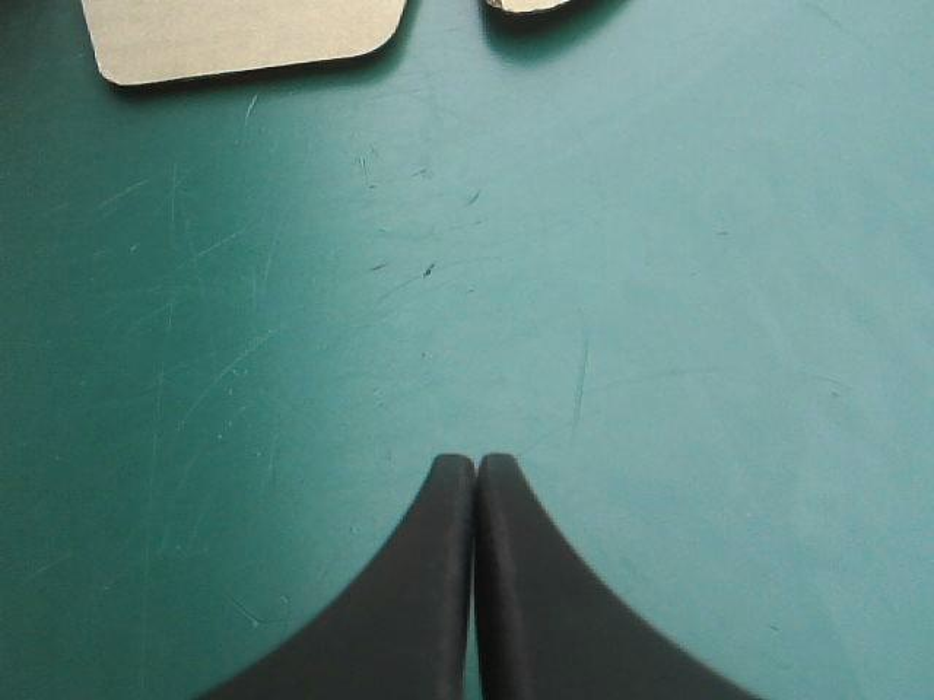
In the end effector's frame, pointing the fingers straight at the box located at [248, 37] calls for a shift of 9.0 cm to the left and 7.5 cm up.
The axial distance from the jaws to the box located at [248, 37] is 21.3 cm.
